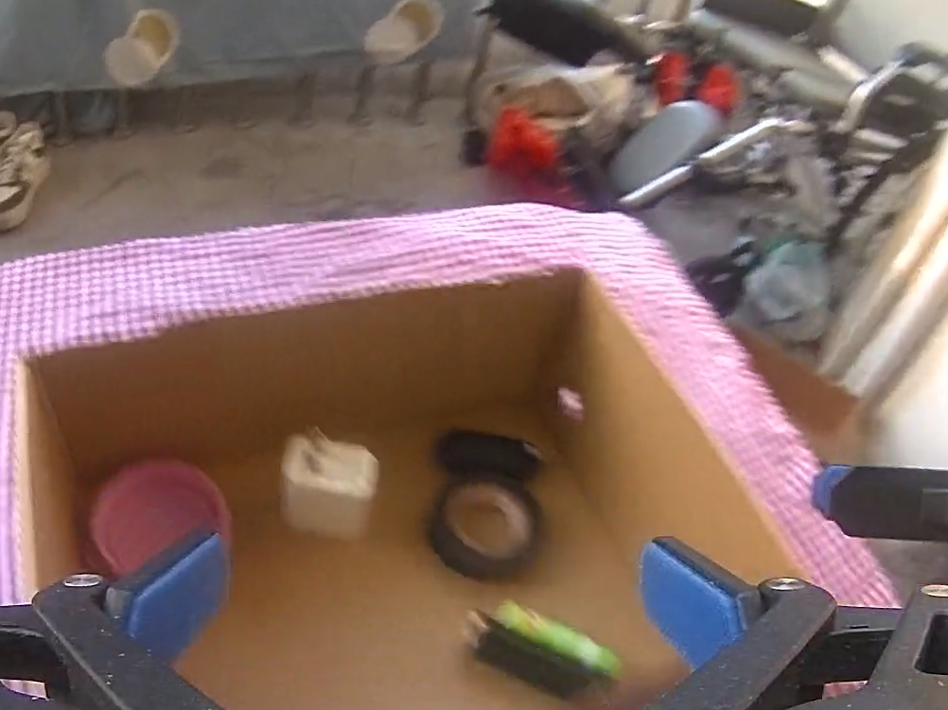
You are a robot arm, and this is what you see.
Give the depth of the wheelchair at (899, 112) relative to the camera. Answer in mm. About 1026 mm.
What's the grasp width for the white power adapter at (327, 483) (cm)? I'd put it at 4.7 cm.
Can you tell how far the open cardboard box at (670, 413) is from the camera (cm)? 34.4 cm or so.
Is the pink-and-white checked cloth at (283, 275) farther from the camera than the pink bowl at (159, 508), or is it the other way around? It would be the pink-and-white checked cloth.
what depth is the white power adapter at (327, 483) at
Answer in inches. Maybe 13.3 in.
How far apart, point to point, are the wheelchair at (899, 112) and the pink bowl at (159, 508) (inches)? Estimated: 52.0 in.
